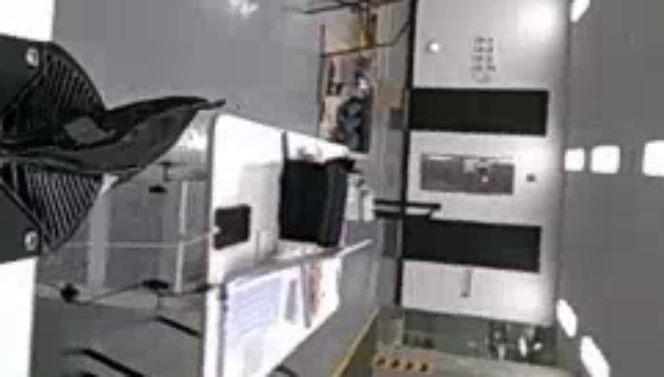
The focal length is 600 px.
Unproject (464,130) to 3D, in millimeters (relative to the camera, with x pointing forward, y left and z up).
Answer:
(9822, -2132, 955)

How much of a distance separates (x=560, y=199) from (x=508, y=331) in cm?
220.0

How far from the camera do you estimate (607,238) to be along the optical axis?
6863mm

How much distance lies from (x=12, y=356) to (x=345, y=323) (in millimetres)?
6520

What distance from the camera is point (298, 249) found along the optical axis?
5.510ft

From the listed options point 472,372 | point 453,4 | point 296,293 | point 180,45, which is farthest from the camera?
point 453,4

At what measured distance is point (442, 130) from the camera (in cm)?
991.1

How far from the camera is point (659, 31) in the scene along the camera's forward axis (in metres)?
5.306

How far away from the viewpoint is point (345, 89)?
17.695 ft

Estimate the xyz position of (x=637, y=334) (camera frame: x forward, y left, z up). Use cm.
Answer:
(559.7, -272.6, -130.0)

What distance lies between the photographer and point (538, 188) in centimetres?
958.2

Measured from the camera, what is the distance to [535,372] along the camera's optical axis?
781.9 centimetres

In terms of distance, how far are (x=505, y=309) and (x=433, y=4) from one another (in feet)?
16.414

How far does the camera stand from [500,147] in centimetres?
971.3

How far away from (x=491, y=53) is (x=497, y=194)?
224.8 centimetres

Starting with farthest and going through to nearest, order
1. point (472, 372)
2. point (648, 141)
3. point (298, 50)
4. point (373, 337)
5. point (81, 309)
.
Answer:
point (373, 337)
point (472, 372)
point (648, 141)
point (298, 50)
point (81, 309)

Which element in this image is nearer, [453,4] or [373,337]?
[373,337]

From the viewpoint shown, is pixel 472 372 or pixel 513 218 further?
pixel 513 218

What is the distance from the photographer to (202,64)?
261.8 centimetres

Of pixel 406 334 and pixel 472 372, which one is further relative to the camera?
pixel 406 334

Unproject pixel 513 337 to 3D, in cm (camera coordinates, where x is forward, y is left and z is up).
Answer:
(948.0, -276.2, -226.6)

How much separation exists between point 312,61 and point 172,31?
2.103 m

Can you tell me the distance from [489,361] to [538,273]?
218.1 centimetres
